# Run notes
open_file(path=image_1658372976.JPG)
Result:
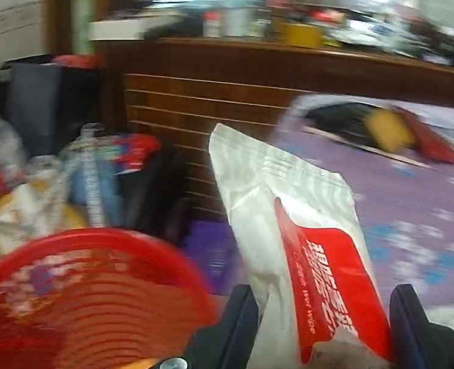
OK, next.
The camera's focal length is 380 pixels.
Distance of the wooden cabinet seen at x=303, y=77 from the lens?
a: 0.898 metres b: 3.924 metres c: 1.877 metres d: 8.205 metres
a
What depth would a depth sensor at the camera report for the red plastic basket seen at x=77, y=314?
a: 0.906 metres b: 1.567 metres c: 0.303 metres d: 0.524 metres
c
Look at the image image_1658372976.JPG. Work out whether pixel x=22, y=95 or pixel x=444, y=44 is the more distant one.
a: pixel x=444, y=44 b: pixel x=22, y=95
b
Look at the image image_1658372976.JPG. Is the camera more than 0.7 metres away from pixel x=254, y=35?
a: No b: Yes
b
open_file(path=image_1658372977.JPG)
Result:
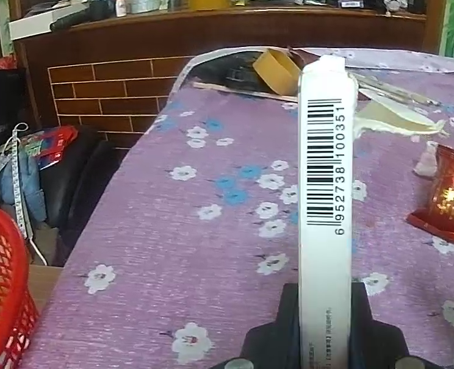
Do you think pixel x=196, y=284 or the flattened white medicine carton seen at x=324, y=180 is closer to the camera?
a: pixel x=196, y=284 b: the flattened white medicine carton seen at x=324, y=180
b
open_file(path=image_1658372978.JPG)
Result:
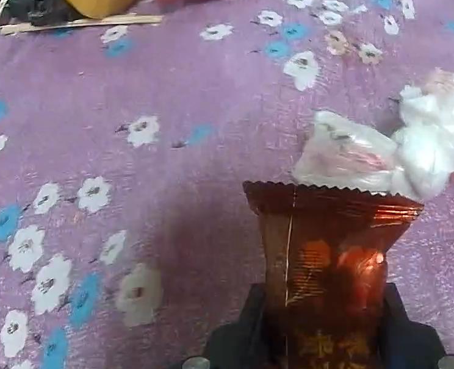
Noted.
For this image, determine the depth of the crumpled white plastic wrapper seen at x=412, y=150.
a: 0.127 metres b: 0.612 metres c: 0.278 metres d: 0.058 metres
a
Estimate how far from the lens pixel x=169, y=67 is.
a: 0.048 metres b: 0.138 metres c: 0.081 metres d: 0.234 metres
d
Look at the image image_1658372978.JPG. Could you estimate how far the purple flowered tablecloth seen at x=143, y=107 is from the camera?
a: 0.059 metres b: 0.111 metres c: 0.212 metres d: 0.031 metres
c
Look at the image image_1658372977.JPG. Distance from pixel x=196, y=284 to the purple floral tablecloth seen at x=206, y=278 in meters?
0.008 metres.
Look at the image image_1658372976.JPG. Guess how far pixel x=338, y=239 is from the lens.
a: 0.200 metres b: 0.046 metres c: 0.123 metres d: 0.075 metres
c
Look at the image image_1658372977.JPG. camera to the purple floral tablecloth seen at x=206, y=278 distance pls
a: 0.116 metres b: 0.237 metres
b
